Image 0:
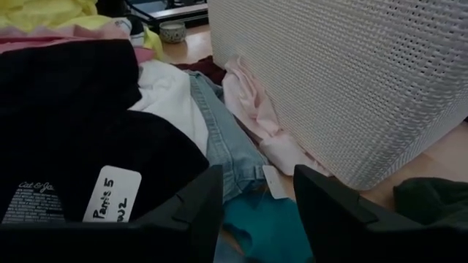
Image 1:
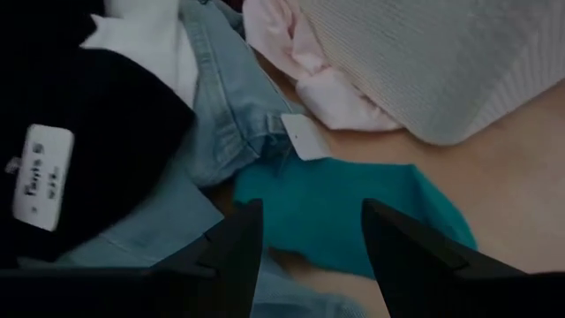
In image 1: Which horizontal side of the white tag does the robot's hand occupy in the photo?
right
